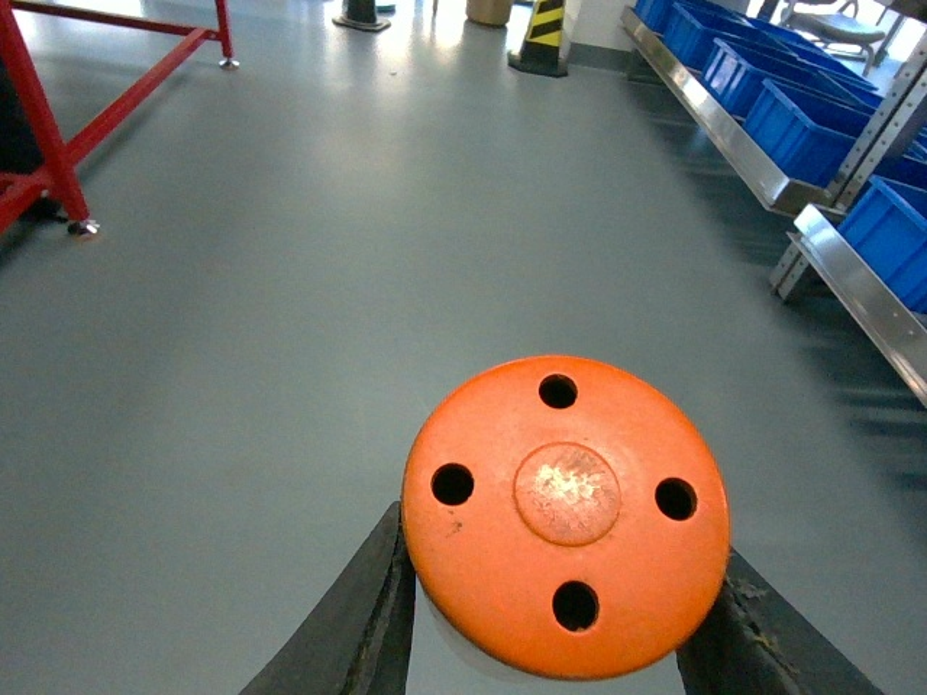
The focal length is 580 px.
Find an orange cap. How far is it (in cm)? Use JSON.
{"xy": [564, 516], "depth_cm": 7.1}
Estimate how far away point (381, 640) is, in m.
0.067
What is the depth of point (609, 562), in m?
0.070
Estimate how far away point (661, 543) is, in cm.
7.1
